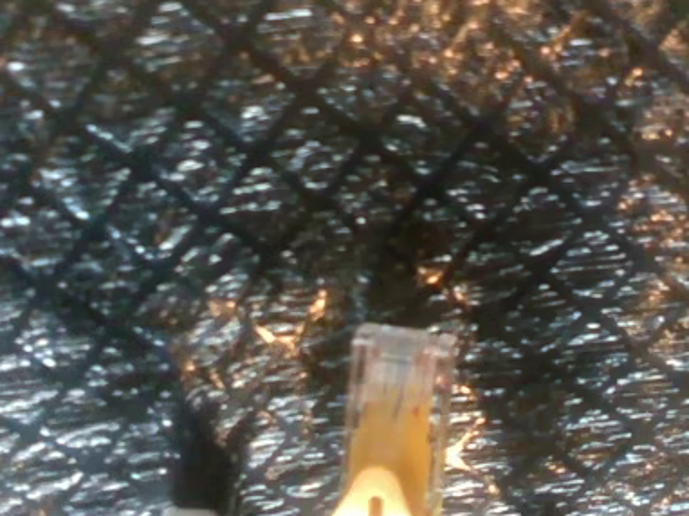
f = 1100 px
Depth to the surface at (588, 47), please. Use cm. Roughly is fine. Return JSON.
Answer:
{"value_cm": 12}
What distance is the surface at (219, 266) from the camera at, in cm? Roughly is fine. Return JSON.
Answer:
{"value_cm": 13}
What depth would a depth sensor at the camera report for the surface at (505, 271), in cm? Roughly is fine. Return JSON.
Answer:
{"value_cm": 13}
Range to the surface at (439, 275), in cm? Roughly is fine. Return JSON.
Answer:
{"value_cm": 13}
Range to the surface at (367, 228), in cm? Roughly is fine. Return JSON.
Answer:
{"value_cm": 13}
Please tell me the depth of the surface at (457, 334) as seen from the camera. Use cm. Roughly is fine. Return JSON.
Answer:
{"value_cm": 14}
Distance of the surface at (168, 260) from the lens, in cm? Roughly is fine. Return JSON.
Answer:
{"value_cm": 13}
